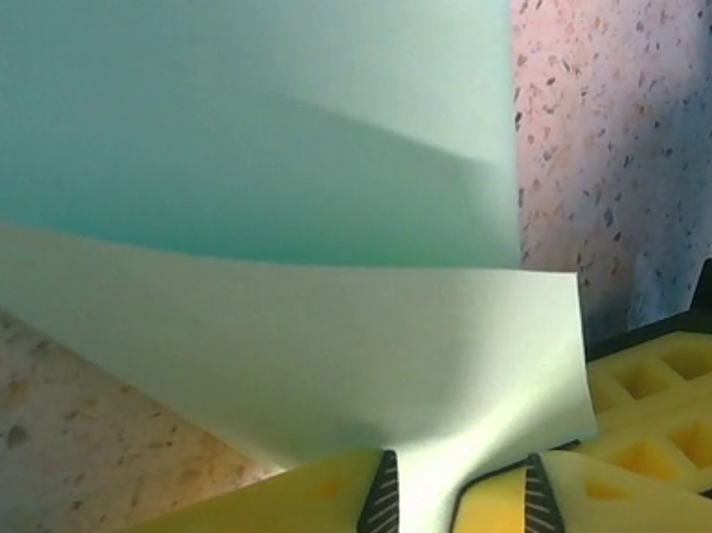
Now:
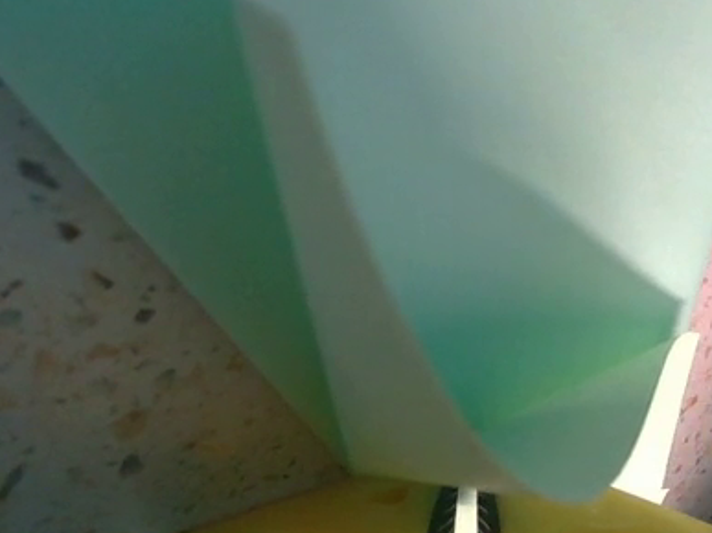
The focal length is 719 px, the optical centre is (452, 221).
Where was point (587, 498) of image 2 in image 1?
moved
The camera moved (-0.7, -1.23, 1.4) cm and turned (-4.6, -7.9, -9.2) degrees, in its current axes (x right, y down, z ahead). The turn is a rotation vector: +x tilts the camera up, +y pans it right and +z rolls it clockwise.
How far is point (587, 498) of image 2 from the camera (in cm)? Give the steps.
Same point in image 1: it moved, so can't triangulate
Depth by eye ~ 7.5 cm
